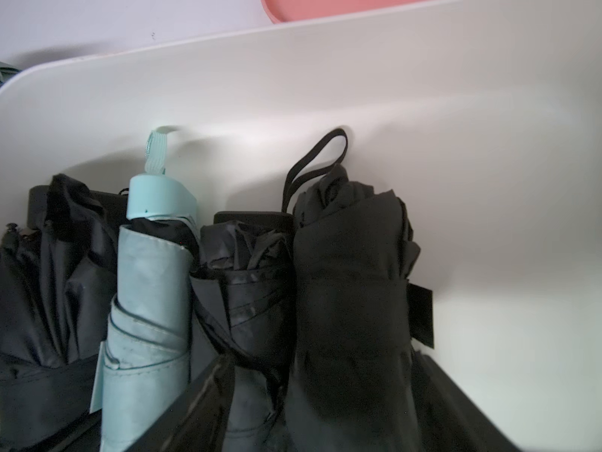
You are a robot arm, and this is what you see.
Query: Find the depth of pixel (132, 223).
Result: 14.3 centimeters
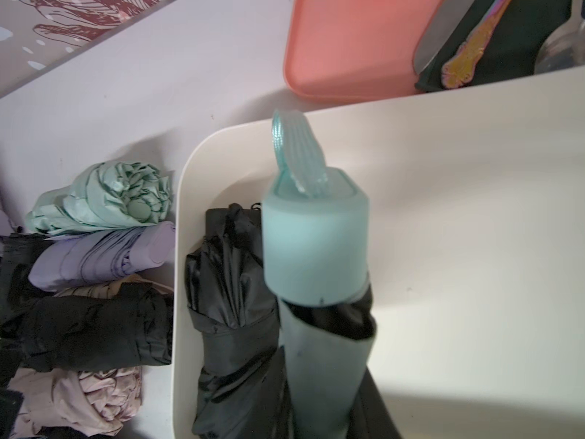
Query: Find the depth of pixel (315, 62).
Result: 25.9 centimeters
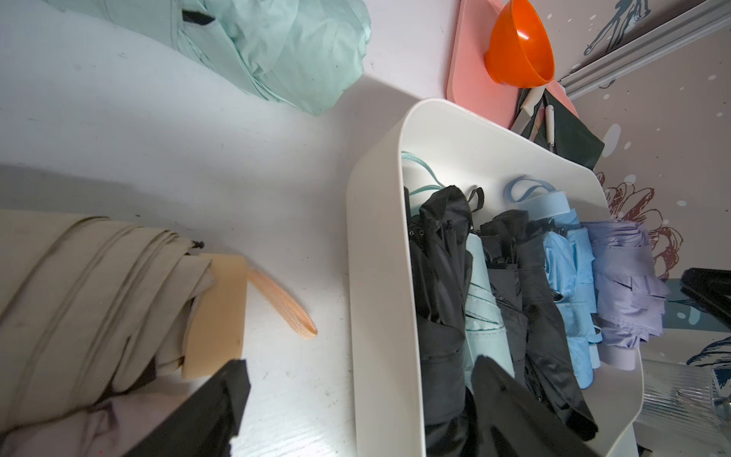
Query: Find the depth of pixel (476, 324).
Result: 17.0 centimeters
